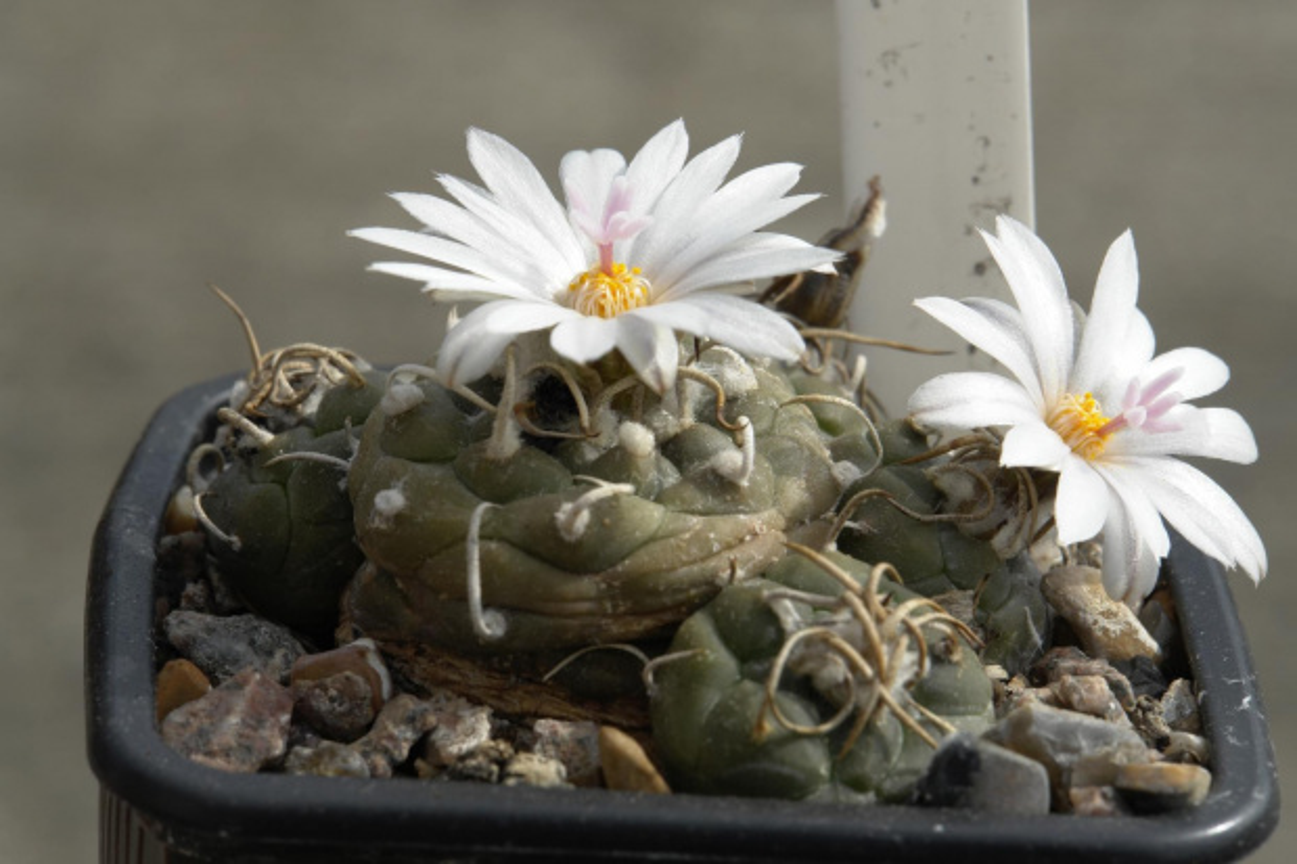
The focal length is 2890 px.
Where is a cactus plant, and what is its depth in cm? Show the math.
Position in the image: (578, 503)
Edges: (365, 544), (829, 457)
Span in pixels = sqrt((829 - 365)^2 + (544 - 457)^2) = 472 px
Physical span ≈ 2.9 cm
Distance = focal length * physical span / span in pixels = 2890 * 2.9 / 472 = 17.8 cm
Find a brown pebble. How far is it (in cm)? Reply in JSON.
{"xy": [233, 724], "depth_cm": 17.8}
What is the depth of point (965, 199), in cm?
22.2
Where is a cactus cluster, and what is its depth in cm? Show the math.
Position in the image: (643, 549)
Edges: (197, 455), (1038, 637)
Span in pixels = sqrt((1038 - 197)^2 + (637 - 455)^2) = 860 px
Physical span ≈ 5.3 cm
Distance = focal length * physical span / span in pixels = 2890 * 5.3 / 860 = 17.8 cm
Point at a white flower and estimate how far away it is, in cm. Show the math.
Position in the image: (607, 256)
Edges: (356, 235), (833, 252)
Span in pixels = sqrt((833 - 356)^2 + (252 - 235)^2) = 477 px
Physical span ≈ 3.0 cm
Distance = focal length * physical span / span in pixels = 2890 * 3.0 / 477 = 18.2 cm
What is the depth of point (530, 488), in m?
0.177
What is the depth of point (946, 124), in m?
0.221
